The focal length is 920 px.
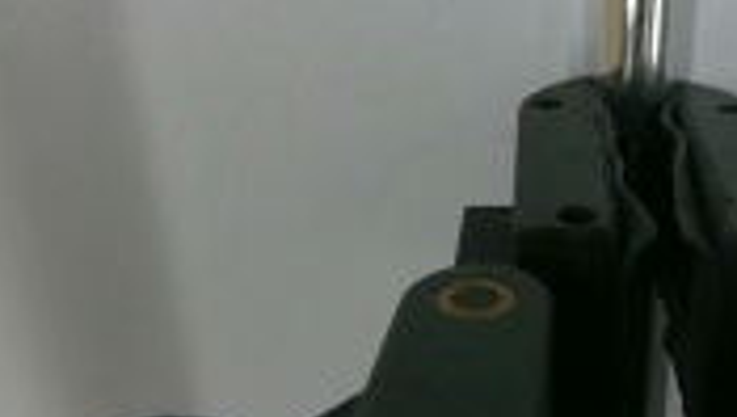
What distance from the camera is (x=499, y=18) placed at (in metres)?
0.100

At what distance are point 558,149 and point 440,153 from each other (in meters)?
0.026

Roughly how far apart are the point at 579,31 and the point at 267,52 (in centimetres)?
3.6

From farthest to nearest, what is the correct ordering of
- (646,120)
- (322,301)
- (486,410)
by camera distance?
(322,301), (646,120), (486,410)

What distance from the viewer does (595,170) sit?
0.267ft

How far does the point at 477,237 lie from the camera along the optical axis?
0.302ft

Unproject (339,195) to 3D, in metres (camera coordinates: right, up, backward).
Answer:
(-0.003, 0.002, -0.114)

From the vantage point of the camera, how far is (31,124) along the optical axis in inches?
4.74

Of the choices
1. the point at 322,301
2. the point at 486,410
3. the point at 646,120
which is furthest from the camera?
the point at 322,301

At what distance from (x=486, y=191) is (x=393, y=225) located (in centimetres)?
1.2

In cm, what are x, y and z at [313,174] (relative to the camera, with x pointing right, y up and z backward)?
(-0.6, 0.4, -11.4)

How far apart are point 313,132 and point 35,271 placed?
0.043 metres

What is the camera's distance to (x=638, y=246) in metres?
0.085

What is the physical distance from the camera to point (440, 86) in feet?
0.345

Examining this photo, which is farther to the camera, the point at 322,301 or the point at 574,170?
the point at 322,301

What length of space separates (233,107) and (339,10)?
0.70 inches

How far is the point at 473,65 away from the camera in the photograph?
103 millimetres

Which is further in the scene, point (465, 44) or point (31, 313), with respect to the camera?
point (31, 313)

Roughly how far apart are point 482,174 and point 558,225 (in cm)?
3.2

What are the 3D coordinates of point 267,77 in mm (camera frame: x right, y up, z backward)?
(-11, 15, -110)

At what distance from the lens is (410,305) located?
7.4 cm

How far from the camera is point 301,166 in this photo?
0.373 feet
